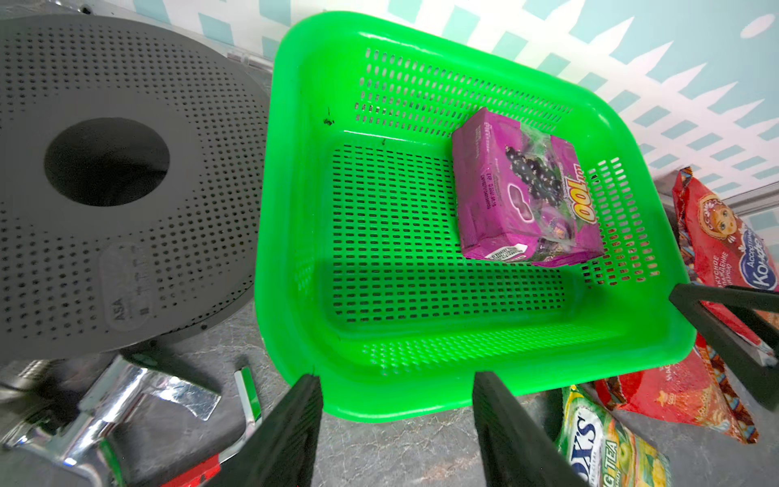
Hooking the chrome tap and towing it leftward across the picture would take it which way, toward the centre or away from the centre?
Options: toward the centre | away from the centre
away from the centre
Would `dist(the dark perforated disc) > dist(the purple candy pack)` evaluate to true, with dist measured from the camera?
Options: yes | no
no
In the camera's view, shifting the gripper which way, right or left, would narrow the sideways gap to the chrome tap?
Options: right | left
left
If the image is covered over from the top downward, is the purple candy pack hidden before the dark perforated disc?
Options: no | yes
no
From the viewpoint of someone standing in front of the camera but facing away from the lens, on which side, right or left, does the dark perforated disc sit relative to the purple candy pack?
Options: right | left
left
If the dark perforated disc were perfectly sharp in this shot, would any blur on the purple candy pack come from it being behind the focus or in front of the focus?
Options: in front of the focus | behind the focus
behind the focus
